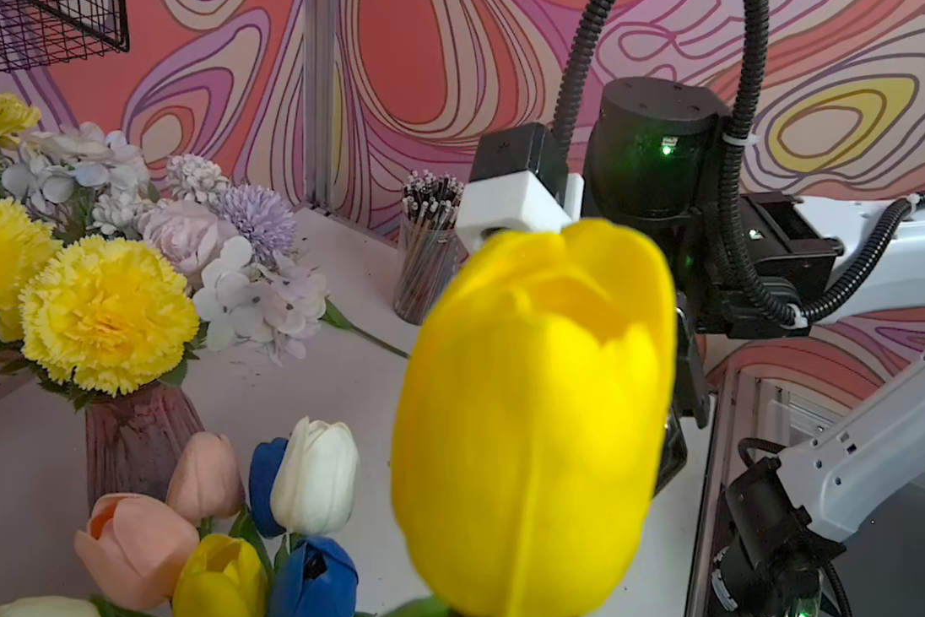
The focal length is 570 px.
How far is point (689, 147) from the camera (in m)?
0.28
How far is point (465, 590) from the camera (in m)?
0.07
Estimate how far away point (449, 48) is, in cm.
80.1
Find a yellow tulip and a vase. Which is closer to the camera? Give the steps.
Yellow tulip: pixel (219, 598), depth ≈ 20.1 cm
Vase: pixel (140, 425), depth ≈ 41.6 cm
Depths: 20.1 < 41.6
Answer: yellow tulip
